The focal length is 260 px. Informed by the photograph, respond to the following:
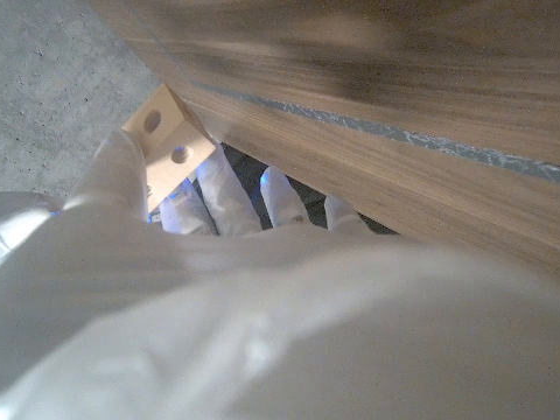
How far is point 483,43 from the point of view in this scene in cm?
14.9

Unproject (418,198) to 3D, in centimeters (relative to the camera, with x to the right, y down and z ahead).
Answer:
(15.6, -1.1, 32.6)

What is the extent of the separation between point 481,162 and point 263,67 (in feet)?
0.711

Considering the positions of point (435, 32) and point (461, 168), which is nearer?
point (435, 32)

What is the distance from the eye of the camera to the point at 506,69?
154 millimetres

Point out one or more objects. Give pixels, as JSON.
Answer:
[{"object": "block", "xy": [163, 138]}]

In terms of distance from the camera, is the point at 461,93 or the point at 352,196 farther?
the point at 352,196

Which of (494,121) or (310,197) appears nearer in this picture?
(494,121)

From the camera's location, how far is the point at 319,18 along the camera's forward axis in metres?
0.194

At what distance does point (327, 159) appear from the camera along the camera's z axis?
39.2 cm

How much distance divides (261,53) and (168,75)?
1.267ft

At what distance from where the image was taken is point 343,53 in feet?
0.681

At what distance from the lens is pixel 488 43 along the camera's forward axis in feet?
0.486

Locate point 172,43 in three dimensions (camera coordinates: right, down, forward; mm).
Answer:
(-173, -243, 398)

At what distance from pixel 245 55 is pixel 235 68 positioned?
0.048 metres

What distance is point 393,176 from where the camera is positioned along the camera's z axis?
1.044 ft

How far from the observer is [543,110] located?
0.161 meters

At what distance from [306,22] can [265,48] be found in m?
0.068
